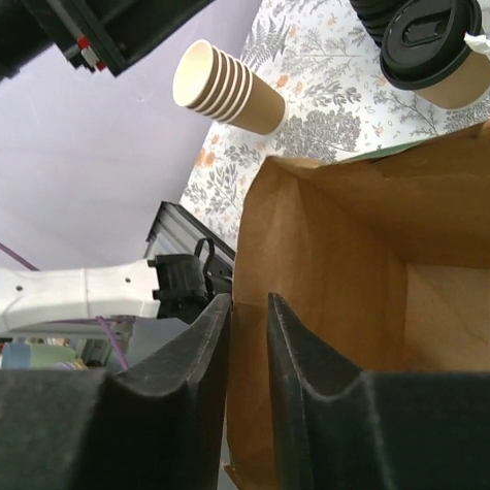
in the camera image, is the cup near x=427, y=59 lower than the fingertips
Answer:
No.
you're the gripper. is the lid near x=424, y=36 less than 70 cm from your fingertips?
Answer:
Yes
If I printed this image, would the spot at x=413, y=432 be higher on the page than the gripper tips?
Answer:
No.
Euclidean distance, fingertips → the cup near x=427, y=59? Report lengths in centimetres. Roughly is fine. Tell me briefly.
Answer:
Measured at the fingertips, my distance to the cup near x=427, y=59 is 30 cm.
